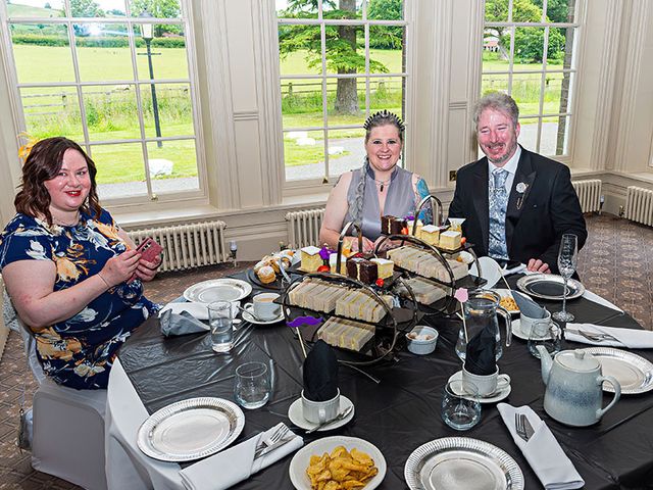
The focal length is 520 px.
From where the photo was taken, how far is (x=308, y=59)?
4.89 m

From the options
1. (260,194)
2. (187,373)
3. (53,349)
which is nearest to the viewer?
(187,373)

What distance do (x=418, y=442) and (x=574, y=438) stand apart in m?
0.39

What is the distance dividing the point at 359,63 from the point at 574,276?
320 cm

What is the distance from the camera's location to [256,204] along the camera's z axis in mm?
4812

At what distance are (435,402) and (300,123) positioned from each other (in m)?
3.90

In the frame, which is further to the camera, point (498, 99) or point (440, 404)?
point (498, 99)

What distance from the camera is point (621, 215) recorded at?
5.96 meters

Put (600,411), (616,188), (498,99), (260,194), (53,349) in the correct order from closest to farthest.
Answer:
(600,411) → (53,349) → (498,99) → (260,194) → (616,188)

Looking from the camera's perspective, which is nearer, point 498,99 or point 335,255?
point 335,255

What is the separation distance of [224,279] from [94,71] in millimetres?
2938

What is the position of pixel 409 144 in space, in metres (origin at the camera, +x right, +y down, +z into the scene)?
(0.86, -1.04, 5.41)

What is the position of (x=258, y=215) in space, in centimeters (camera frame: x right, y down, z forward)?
(-63, -27, 483)

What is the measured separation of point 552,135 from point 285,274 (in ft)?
16.1

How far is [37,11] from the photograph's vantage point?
4164 mm

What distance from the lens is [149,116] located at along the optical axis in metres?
4.62

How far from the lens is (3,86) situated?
13.6ft

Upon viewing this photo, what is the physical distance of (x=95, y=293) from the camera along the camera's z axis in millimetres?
1956

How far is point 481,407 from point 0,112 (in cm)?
431

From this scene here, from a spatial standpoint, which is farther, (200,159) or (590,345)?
(200,159)

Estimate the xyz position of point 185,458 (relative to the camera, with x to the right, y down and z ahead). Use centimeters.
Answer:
(-35, 53, 130)

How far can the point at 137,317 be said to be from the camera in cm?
222

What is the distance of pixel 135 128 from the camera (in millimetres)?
4621
